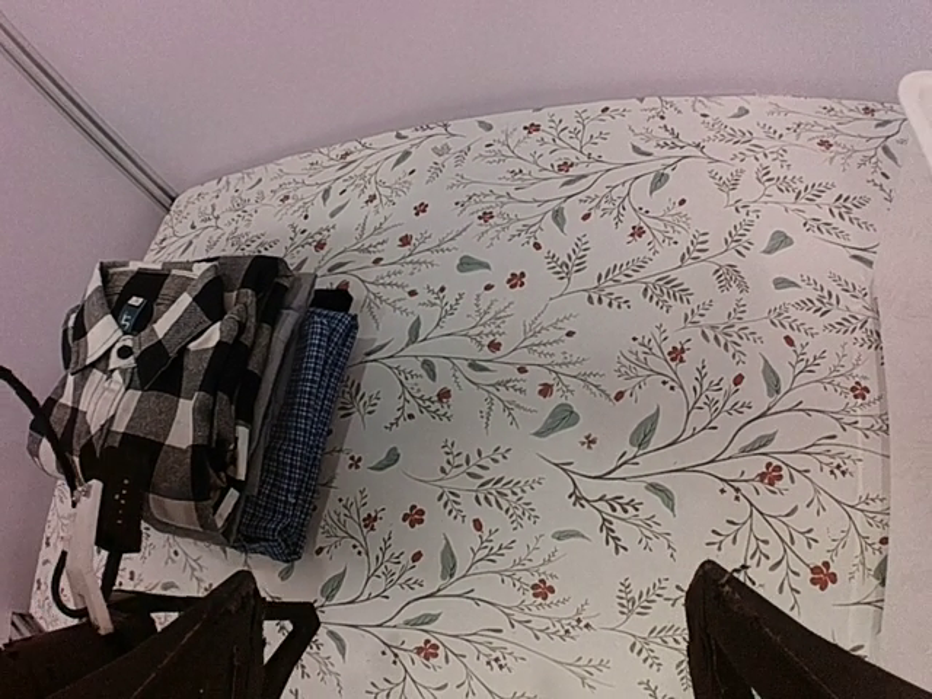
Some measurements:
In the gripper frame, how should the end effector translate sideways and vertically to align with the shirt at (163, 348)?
Left: 21.4 centimetres / down: 4.3 centimetres.
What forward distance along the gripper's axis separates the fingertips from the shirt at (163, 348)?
21.3 centimetres.
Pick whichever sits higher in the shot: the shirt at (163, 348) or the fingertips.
The shirt at (163, 348).
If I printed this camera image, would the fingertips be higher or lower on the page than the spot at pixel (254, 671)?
Higher.
